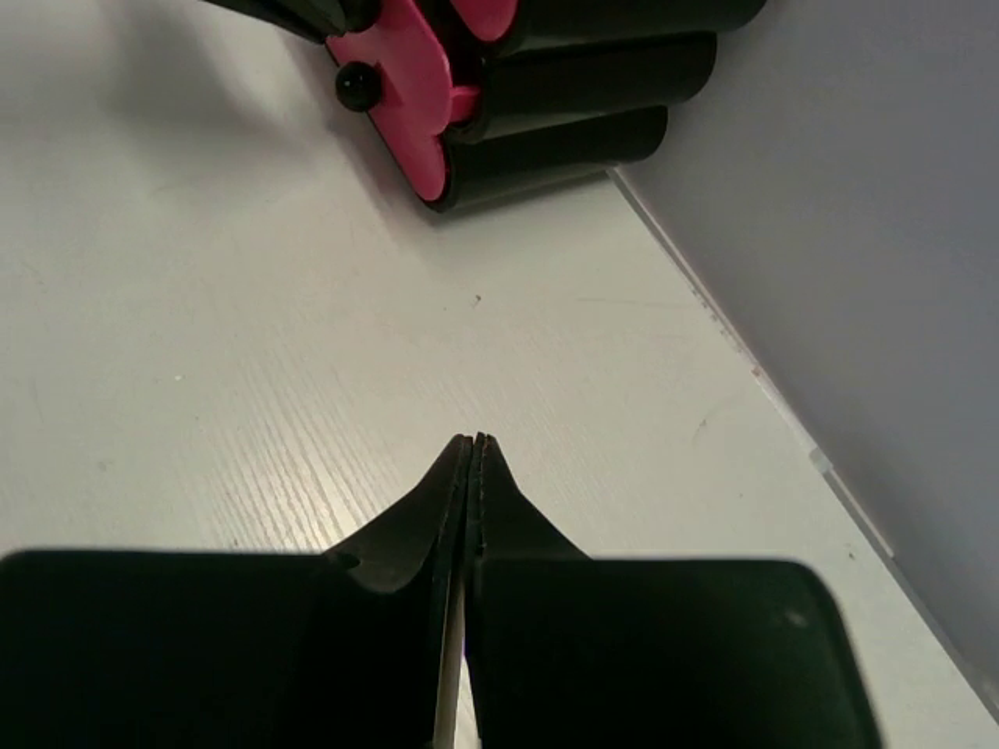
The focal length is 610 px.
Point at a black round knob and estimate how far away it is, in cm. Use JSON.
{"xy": [359, 81], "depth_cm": 37.3}
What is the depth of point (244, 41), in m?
0.422
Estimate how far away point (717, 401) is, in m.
0.432
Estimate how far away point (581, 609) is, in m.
0.032
